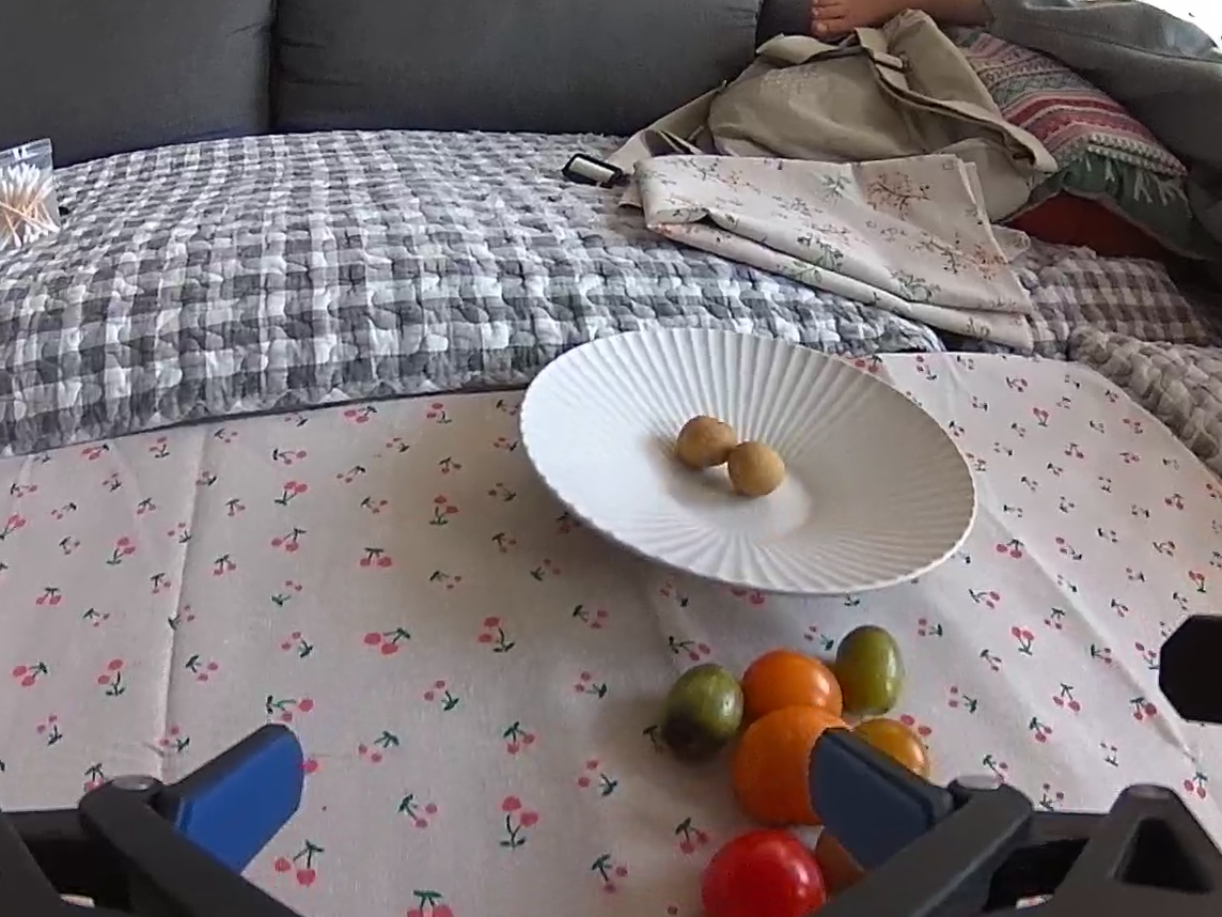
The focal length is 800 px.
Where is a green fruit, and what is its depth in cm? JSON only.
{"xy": [704, 703], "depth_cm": 25.7}
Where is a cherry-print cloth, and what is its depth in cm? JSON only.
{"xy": [360, 577], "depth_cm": 32.8}
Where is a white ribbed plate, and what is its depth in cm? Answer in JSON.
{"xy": [871, 506], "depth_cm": 35.7}
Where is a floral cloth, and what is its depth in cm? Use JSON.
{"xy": [894, 235], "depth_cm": 57.2}
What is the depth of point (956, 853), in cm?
7.7
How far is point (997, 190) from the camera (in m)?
0.59
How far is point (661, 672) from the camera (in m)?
0.29
